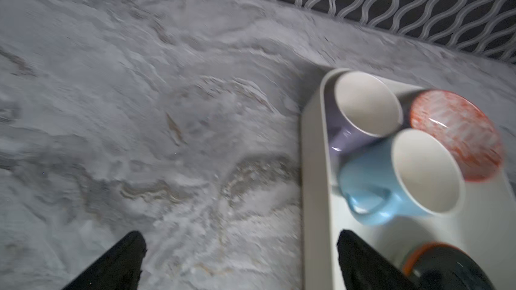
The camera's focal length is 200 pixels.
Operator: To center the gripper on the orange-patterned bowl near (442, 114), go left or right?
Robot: Right.
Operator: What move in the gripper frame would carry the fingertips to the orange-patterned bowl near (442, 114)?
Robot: 29.2 centimeters to the right, 2.7 centimeters down, 20.6 centimeters forward.
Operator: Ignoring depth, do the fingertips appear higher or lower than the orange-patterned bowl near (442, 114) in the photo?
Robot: Lower.
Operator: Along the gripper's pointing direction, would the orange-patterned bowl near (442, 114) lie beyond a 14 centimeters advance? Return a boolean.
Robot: true
